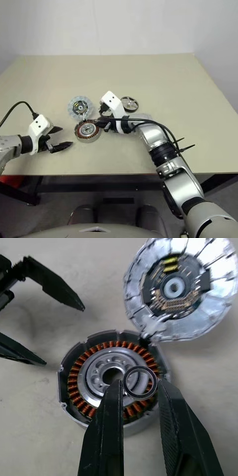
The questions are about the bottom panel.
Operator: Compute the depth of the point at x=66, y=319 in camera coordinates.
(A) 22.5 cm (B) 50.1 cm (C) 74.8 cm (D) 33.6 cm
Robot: A
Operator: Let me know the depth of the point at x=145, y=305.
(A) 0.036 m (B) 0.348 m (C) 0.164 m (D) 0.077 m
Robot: C
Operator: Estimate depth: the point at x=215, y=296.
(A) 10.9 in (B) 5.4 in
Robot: B
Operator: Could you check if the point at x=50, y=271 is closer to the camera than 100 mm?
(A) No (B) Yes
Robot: A
